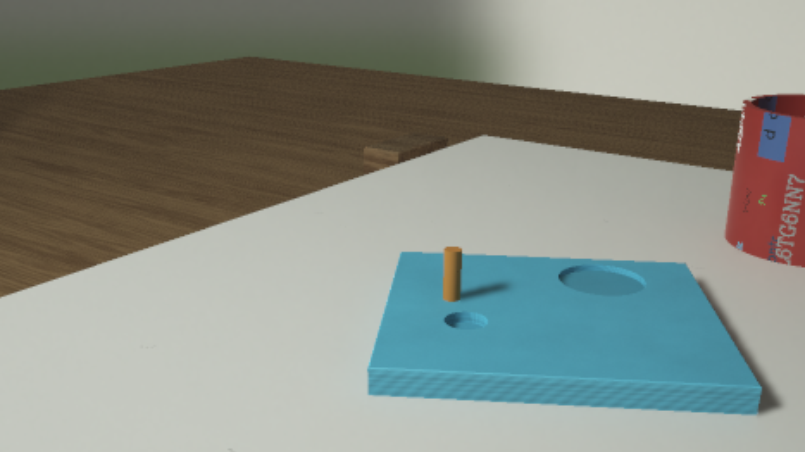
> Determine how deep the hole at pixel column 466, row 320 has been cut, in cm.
0.5
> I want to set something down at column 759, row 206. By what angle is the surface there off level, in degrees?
89
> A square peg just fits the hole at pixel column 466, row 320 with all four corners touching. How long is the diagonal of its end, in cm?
1.9
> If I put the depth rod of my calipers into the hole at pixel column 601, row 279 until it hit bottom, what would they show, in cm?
0.3
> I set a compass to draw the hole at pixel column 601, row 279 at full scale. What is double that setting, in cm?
4.2
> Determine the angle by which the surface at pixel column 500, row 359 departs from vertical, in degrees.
90
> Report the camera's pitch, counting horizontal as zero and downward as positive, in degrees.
18
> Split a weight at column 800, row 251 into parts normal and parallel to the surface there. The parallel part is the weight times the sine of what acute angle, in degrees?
89
